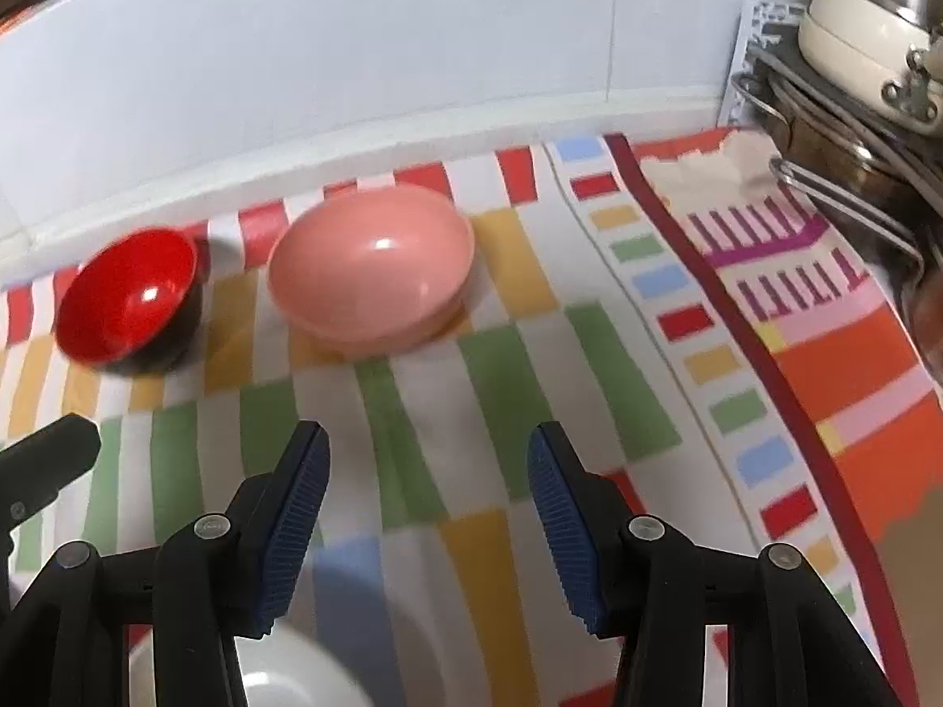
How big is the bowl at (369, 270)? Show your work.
Physical size ≈ 12.6 cm
Edges: (272, 295), (474, 248)
Size in the image = √((474 - 272)² + (295 - 248)²) = 207 px
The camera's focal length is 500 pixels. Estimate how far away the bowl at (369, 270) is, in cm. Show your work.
Depth = focal length · physical size / size in the image = 500 · 12.6 / 207 = 30.4 cm
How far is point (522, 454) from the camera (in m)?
0.26
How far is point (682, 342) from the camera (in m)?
0.29
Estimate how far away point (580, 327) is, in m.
0.31
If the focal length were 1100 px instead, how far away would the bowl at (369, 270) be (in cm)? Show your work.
Depth = focal length · physical size / size in the image = 1100 · 12.6 / 207 = 67.0 cm
